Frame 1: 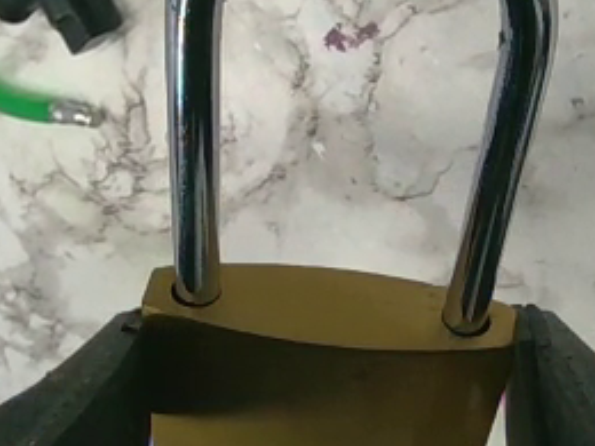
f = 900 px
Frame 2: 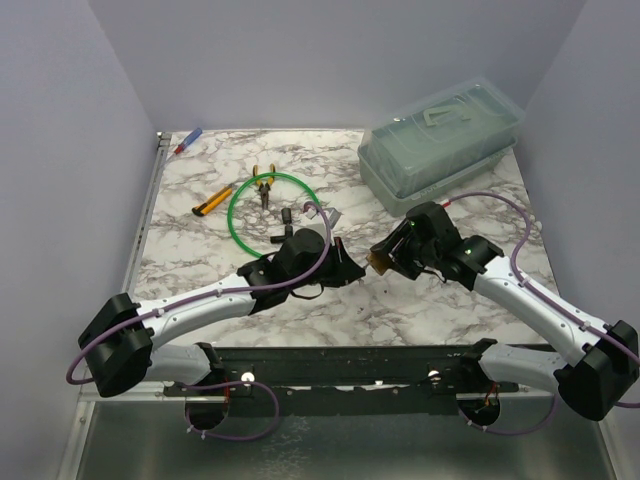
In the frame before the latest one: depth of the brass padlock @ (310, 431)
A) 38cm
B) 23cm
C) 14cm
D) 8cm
C
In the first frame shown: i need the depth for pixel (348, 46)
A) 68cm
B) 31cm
B
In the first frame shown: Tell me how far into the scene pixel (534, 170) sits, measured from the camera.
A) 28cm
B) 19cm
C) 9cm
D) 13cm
A
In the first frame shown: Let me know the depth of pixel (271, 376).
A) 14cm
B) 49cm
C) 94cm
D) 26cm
A
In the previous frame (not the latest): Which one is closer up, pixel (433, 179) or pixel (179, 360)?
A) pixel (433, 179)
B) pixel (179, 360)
B
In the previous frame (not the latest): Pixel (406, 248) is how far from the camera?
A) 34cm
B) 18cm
A
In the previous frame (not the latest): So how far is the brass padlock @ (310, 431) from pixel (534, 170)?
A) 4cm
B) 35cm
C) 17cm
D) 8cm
C
